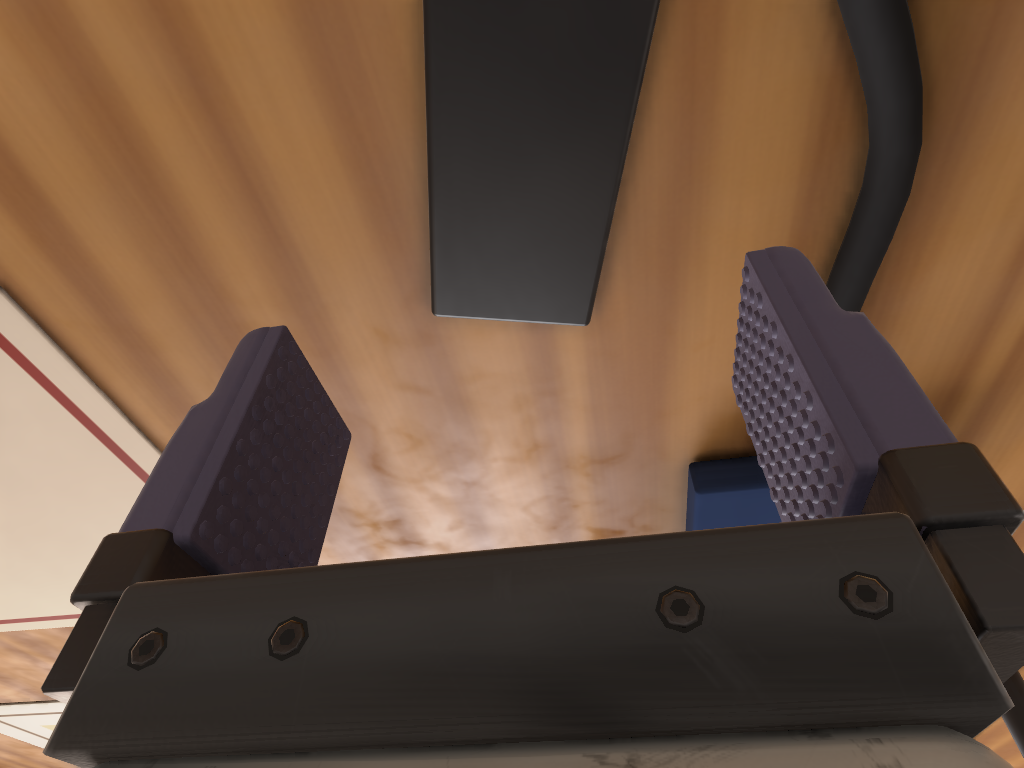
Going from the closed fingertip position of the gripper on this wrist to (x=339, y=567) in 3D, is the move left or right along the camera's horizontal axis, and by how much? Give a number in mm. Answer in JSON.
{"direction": "left", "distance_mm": 23}

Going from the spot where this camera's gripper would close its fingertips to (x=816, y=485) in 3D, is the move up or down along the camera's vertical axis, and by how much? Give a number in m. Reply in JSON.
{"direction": "down", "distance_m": 0.022}

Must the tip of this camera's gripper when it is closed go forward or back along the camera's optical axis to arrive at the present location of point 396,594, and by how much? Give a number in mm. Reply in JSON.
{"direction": "back", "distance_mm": 65}

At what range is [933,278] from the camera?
24.4 centimetres

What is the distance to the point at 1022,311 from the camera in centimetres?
25.6

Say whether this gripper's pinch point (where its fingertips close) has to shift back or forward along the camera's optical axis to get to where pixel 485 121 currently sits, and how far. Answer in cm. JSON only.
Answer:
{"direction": "forward", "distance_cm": 6.2}

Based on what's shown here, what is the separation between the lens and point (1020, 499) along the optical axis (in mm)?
358

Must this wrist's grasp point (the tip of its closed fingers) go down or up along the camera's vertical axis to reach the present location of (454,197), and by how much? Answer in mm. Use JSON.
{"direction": "up", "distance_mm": 62}

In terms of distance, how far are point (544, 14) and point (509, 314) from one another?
0.11m

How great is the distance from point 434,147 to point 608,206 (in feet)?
0.22

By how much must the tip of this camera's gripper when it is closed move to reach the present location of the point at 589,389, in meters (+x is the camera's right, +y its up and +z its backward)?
(0.038, -0.009, -0.162)

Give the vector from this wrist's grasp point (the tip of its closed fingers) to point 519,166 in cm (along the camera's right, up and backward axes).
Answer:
(0.1, 7.0, -7.3)

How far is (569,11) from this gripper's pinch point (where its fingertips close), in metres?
0.11

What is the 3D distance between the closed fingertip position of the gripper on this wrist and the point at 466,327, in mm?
138

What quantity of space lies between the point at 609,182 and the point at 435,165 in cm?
6.2

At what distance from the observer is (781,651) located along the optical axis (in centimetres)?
5.5

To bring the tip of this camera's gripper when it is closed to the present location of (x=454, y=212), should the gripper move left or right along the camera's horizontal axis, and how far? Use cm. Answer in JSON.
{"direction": "left", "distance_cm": 2.3}

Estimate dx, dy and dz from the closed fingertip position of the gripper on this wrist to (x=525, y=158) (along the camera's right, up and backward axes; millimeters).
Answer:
(3, 72, -71)

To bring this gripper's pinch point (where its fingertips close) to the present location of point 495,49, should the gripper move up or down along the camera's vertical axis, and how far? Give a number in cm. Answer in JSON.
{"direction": "up", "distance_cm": 9.6}

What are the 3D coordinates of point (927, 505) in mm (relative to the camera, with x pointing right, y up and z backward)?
(48, -14, -67)
